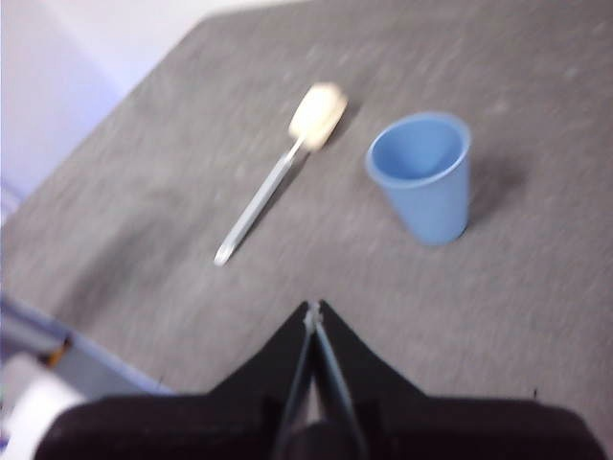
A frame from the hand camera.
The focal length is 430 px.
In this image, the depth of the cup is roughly 40.6 centimetres.
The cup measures 8.0 centimetres across.
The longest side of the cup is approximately 11.7 centimetres.
